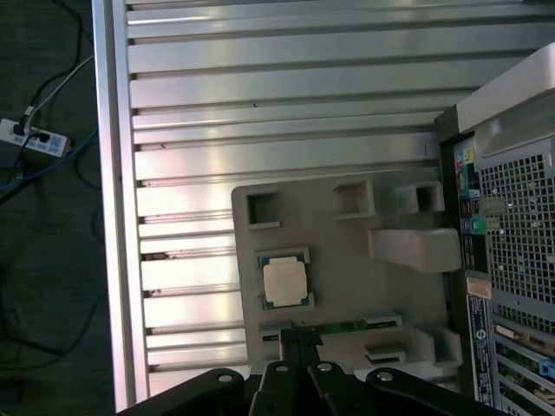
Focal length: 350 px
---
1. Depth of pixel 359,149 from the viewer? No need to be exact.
approximately 0.38 metres
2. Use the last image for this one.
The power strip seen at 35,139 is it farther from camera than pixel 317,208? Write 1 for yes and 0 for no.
1
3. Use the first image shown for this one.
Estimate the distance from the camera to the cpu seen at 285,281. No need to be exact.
approximately 0.35 metres
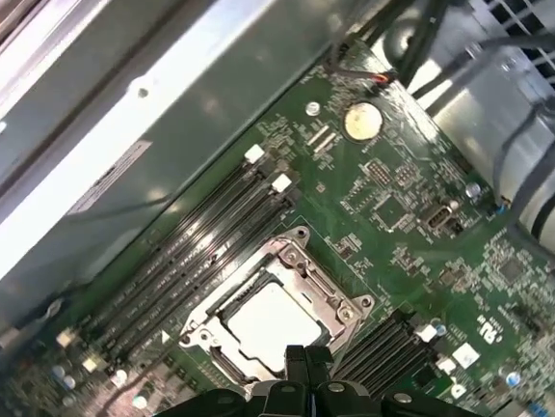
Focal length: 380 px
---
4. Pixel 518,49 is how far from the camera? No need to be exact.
approximately 0.21 metres
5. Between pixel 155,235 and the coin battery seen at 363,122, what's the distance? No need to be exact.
approximately 0.13 metres
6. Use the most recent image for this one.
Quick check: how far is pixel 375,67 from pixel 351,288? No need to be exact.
approximately 0.13 metres
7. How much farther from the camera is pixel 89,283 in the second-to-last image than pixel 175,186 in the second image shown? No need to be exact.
0.95 metres
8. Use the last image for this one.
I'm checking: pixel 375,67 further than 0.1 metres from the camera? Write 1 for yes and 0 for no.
1
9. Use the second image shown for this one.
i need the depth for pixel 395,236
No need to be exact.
approximately 0.22 metres
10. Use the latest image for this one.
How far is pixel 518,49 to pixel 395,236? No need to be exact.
approximately 0.13 metres
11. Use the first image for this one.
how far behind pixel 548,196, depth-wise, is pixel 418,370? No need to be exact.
approximately 0.13 metres
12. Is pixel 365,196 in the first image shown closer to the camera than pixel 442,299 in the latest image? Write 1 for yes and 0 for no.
0
